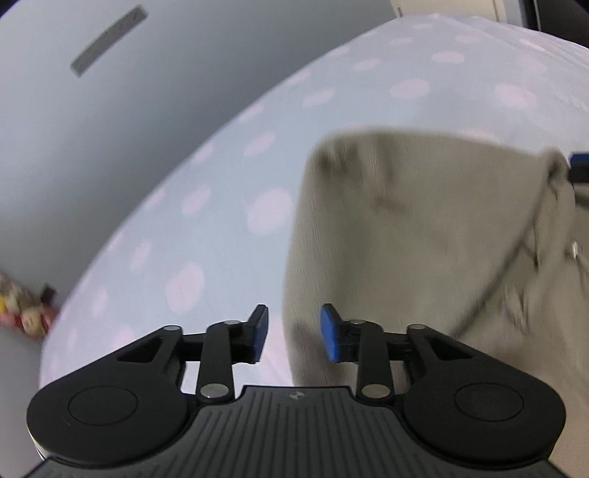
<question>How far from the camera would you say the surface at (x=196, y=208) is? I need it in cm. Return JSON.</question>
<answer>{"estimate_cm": 40}</answer>
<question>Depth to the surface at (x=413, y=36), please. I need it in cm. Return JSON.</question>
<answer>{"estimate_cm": 45}</answer>
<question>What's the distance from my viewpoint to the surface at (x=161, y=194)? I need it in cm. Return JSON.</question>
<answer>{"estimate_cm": 52}</answer>
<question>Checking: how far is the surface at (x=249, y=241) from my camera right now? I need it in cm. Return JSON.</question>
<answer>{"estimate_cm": 30}</answer>
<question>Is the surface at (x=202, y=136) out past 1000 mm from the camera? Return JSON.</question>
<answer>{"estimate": false}</answer>
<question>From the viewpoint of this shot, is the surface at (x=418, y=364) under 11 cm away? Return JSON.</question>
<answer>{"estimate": true}</answer>
